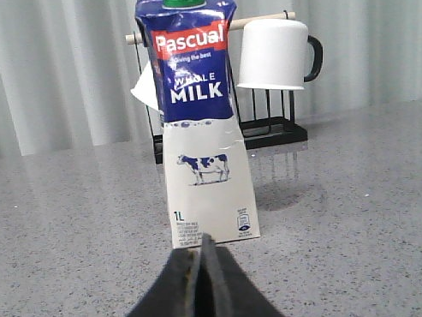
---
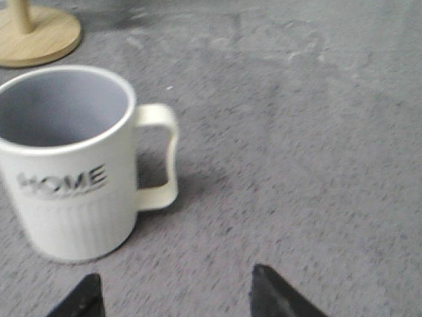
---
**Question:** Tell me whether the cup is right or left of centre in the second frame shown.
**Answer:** left

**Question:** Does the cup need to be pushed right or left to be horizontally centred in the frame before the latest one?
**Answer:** left

